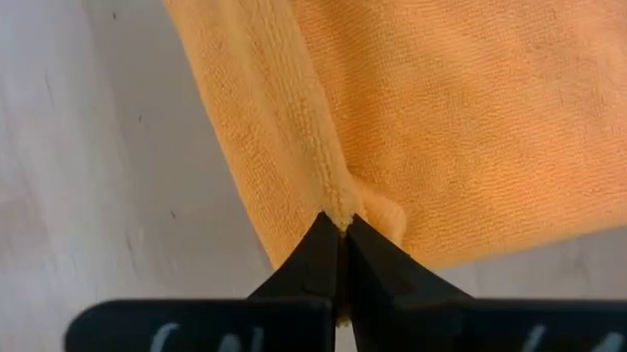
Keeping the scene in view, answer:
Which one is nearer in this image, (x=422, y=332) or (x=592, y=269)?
(x=422, y=332)

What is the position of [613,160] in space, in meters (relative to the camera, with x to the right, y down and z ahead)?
(0.126, -0.006, 0.140)

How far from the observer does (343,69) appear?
0.142 m

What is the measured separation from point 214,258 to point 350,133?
8.3cm

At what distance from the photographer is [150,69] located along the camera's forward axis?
147 mm

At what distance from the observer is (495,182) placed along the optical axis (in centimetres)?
13.9

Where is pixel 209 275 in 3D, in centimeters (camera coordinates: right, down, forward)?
(-4.7, 4.6, 15.1)

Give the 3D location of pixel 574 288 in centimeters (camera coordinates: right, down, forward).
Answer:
(11.7, 5.0, 14.9)

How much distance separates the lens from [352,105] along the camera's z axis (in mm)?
142

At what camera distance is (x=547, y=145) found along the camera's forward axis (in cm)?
14.1

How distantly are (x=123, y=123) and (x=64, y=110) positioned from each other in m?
0.028

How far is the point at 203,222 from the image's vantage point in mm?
150

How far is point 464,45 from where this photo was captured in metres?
0.141

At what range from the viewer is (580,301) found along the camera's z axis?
0.118ft

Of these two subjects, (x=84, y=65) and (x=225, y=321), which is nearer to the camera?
(x=225, y=321)

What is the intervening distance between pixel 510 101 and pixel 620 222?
0.070 meters

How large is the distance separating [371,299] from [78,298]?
0.495 feet

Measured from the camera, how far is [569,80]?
141 millimetres

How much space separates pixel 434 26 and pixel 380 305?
0.124 m

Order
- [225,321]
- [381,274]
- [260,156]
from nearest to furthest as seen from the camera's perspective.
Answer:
[225,321]
[381,274]
[260,156]

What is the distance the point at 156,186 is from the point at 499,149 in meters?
0.151

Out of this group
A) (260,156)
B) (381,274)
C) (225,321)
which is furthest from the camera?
(260,156)
